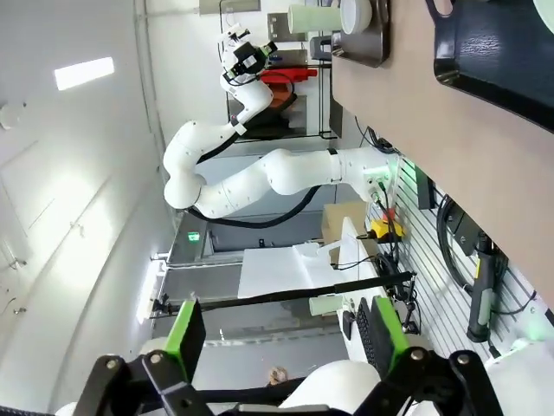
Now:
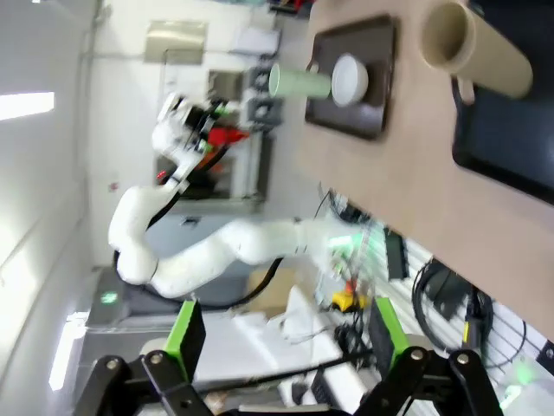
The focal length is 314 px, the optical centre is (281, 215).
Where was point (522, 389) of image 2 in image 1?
[529, 345]
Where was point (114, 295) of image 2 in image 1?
[197, 235]
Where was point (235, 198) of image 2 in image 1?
[310, 135]
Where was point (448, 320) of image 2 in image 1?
[468, 253]
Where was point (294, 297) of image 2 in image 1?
[345, 226]
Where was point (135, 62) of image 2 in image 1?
[192, 16]
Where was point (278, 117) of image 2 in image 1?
hidden
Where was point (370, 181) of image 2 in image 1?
[382, 107]
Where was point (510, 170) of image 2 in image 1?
[488, 83]
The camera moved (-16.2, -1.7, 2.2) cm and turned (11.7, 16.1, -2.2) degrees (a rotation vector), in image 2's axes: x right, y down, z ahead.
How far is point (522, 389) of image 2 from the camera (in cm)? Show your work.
Match in image 1: (529, 345)
Lens distortion: too large to triangulate
Estimated depth ≈ 38.8 cm
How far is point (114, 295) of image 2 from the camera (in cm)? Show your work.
Match in image 1: (197, 235)
Lens distortion: too large to triangulate
Estimated depth ≈ 362.9 cm
